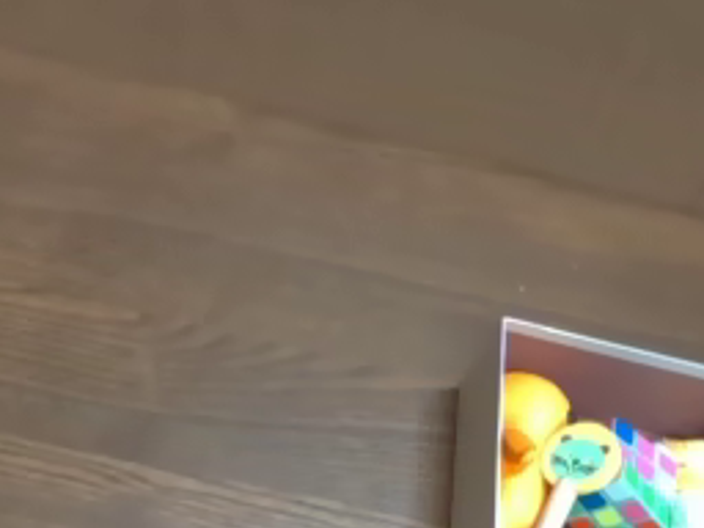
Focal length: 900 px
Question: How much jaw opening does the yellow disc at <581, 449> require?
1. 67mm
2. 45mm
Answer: 2

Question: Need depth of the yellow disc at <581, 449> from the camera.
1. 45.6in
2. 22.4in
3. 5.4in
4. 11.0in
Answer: 2

